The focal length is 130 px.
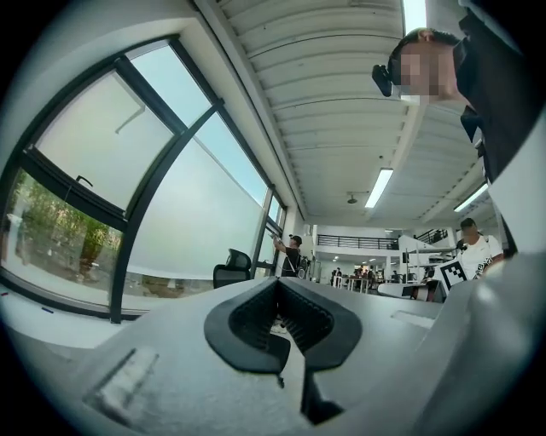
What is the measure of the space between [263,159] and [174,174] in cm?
133.6

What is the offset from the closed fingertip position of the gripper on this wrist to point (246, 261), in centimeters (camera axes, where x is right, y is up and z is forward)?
(-27.5, -39.9, 102.2)

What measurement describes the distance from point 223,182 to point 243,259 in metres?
0.86

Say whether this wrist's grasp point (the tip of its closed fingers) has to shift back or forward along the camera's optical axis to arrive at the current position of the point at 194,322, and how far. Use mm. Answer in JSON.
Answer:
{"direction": "back", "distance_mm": 68}

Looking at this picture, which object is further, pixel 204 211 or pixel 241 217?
pixel 241 217

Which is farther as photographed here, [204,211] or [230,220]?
[230,220]

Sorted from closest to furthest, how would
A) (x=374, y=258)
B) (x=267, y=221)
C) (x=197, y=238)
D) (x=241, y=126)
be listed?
(x=197, y=238) → (x=241, y=126) → (x=267, y=221) → (x=374, y=258)

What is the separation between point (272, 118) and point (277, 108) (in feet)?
0.50

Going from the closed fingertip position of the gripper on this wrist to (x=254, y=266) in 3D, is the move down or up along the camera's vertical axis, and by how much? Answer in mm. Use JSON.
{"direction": "down", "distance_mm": 761}

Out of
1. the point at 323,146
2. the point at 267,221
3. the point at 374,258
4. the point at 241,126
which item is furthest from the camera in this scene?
the point at 374,258

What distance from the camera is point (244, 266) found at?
1.10 metres

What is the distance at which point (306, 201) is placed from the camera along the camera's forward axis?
336.6 cm

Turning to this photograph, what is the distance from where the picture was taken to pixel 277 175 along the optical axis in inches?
87.09

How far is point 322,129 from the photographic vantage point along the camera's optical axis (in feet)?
4.97

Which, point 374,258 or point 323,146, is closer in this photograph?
point 323,146

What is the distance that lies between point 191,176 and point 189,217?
14.32 inches

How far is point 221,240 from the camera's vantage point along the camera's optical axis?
1369 mm

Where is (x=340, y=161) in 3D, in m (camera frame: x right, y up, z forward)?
(1.107, 0.875, 1.934)

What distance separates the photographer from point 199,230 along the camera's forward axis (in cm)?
110.3

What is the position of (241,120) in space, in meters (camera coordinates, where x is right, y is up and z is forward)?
(-0.399, 1.126, 1.329)

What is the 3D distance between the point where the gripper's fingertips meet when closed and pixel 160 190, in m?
1.09

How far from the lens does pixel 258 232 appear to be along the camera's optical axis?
2.07 meters

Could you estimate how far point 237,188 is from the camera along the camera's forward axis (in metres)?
1.61

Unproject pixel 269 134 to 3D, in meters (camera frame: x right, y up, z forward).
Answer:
(-0.077, 1.060, 1.573)

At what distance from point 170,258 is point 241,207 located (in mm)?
1037

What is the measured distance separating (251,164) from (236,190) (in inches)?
22.62

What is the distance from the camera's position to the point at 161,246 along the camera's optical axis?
30.20 inches
